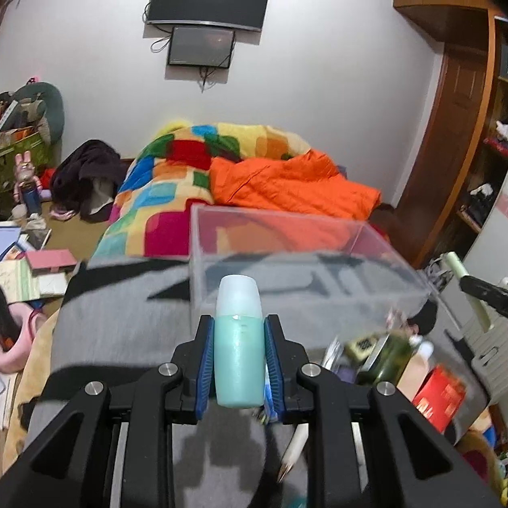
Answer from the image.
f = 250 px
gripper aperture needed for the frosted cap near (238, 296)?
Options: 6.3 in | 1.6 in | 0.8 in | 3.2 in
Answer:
0.8 in
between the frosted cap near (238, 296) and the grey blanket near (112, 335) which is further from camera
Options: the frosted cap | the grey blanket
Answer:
the grey blanket
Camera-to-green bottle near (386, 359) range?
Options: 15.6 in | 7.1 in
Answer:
7.1 in
